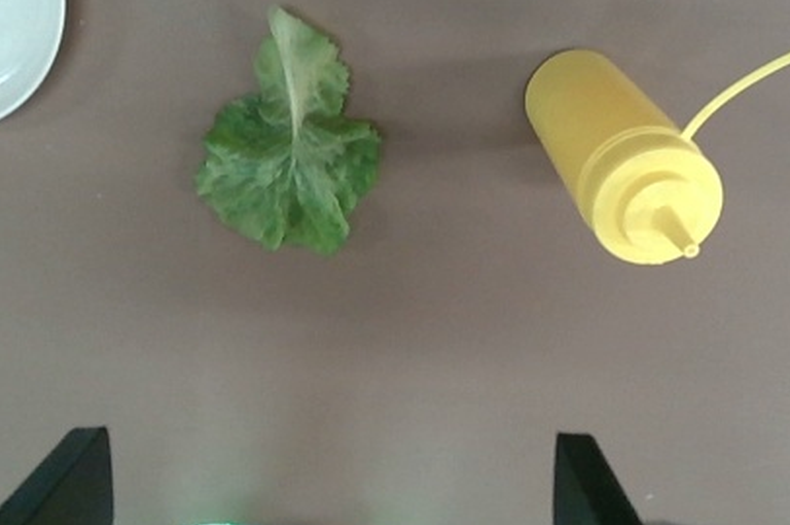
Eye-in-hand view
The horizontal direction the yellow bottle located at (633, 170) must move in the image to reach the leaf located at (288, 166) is left.
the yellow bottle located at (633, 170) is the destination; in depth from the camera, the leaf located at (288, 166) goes closer
